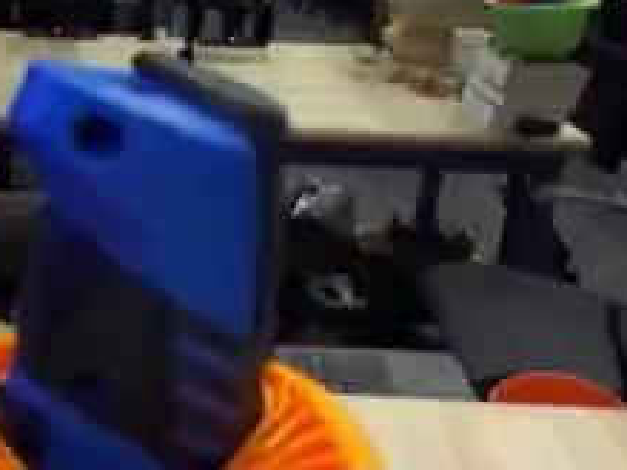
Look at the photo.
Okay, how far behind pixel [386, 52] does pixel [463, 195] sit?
74 centimetres
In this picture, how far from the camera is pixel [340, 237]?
273 centimetres
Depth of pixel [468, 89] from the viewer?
248 centimetres
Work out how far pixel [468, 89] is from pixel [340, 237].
50 centimetres
